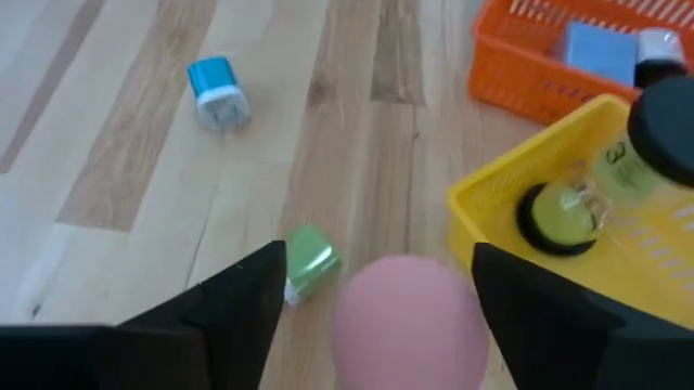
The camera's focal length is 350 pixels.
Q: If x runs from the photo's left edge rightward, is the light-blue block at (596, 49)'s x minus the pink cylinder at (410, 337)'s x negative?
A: No
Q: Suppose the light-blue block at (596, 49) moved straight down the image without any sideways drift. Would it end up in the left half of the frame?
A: No
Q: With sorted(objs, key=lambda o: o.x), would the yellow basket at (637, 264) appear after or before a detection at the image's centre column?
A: After
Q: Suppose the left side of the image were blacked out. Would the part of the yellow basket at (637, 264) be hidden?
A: No
